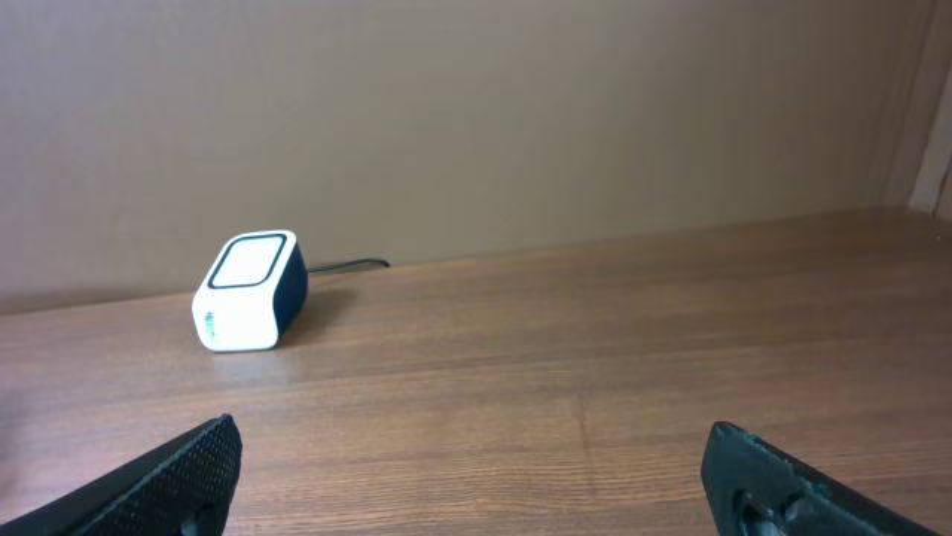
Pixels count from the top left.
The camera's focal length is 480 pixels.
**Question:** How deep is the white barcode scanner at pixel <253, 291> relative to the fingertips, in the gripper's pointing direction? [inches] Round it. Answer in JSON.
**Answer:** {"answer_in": 14}

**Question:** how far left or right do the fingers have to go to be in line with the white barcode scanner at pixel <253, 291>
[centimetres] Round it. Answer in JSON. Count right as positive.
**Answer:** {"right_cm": -22}

